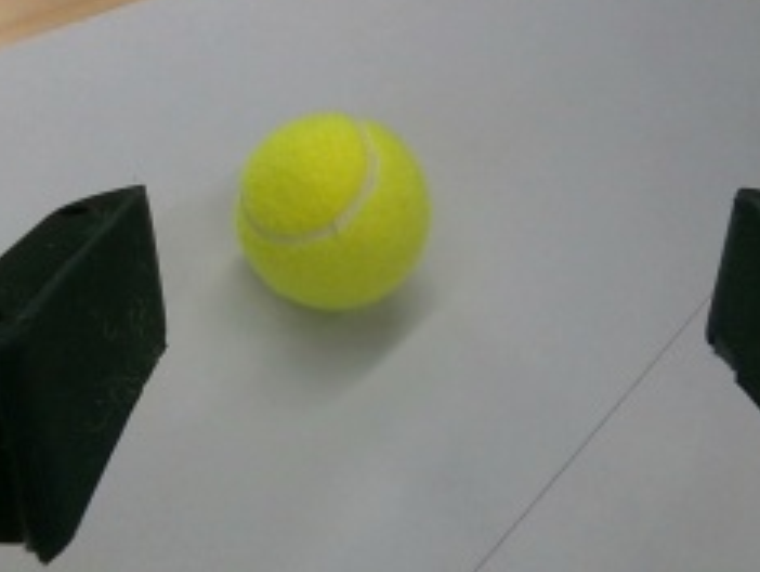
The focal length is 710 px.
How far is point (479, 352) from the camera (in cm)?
25.8
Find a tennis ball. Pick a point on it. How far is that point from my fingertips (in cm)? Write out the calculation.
Where the fingertips would meet: pixel (423, 259), depth ≈ 10.8 cm
Tennis ball: pixel (332, 209), depth ≈ 21.3 cm
Forward = object depth - fingertip depth = 21.3 - 10.8 = 10.5 cm
Right of the fingertips ≈ -2.3 cm
Down from the fingertips ≈ -1.9 cm
Straight-line distance = √(forward² + right² + down²) = √(10.5² + (-2.3)² + (-1.9)²) = 10.9 cm
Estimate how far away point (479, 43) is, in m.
0.38
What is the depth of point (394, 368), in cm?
24.8
